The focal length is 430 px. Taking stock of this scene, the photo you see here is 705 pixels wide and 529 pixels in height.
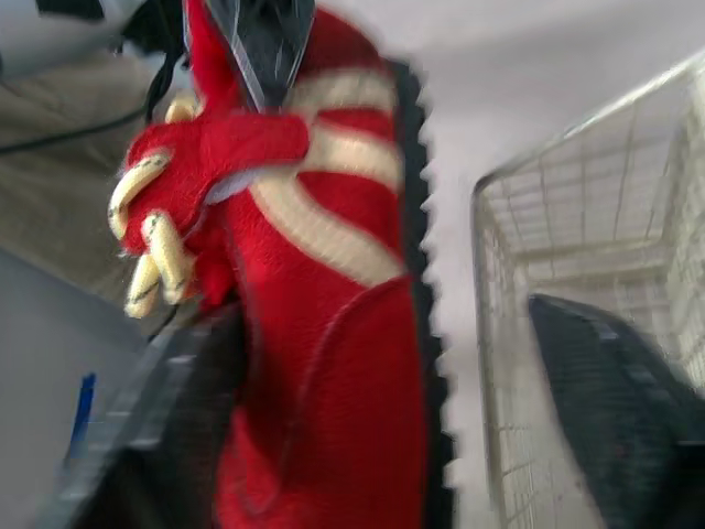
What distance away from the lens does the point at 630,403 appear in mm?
66

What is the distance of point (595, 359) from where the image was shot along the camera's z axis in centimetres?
7.5

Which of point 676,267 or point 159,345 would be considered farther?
point 676,267

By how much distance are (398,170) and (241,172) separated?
39 millimetres

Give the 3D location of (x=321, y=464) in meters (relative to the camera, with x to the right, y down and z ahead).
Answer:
(-0.006, 0.037, 0.081)

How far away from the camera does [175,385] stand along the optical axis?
0.064m

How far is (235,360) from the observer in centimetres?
8.9

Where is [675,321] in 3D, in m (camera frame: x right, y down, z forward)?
(0.144, 0.024, 0.189)

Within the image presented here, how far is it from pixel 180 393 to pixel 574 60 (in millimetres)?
280

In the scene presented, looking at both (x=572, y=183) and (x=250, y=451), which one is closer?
(x=250, y=451)

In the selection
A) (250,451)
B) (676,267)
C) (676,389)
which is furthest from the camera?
(676,267)

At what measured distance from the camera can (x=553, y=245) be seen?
8.76 inches

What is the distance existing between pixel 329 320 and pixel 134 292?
0.138 feet

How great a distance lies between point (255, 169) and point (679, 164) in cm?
17.5

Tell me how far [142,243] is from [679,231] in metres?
0.217

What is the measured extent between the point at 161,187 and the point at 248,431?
0.175 ft

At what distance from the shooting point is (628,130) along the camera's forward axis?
0.722ft

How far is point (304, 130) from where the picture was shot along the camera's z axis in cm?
9.5

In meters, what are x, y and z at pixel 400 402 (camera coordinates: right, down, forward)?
(0.010, 0.028, 0.088)

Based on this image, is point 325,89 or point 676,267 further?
point 676,267

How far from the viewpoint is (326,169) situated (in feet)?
0.321

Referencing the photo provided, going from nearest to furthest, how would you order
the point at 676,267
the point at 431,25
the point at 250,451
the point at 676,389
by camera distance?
the point at 676,389 < the point at 250,451 < the point at 676,267 < the point at 431,25

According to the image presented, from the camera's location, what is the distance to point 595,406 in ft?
0.246
